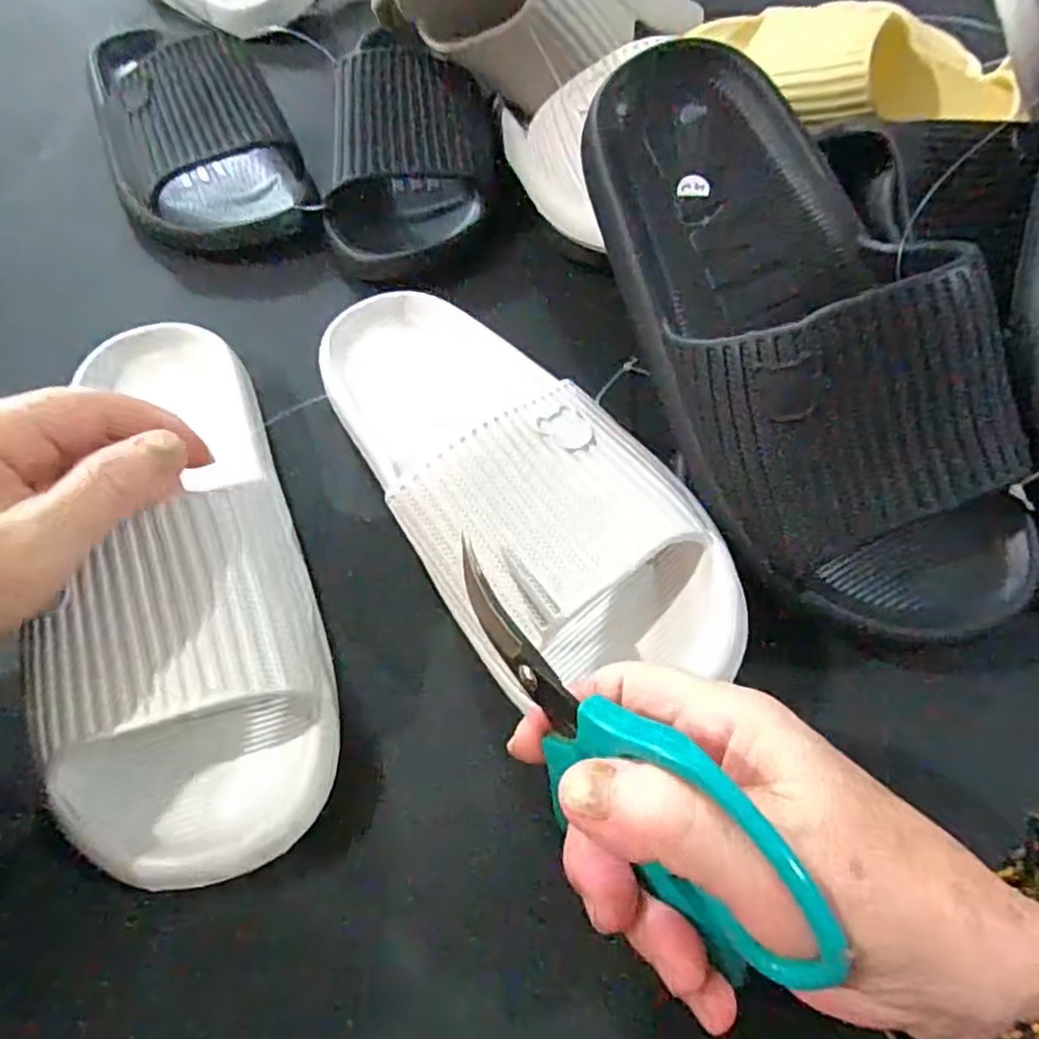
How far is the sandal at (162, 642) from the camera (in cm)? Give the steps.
Opposite edges: (101, 343), (234, 879)
True span ≈ 21.4 cm
Span in pixels = √((234 - 101)² + (879 - 343)²) = 552 px
Focal length ≈ 690 px
Distance from the camera = focal length × true span / span in pixels = 690 × 21.4 / 552 = 26.7 cm
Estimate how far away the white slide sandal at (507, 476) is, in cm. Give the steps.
Opposite edges: (401, 292), (648, 662)
True span ≈ 18.4 cm
Span in pixels = √((648 - 401)² + (662 - 292)²) = 445 px
Distance from the camera = focal length × true span / span in pixels = 690 × 18.4 / 445 = 28.5 cm
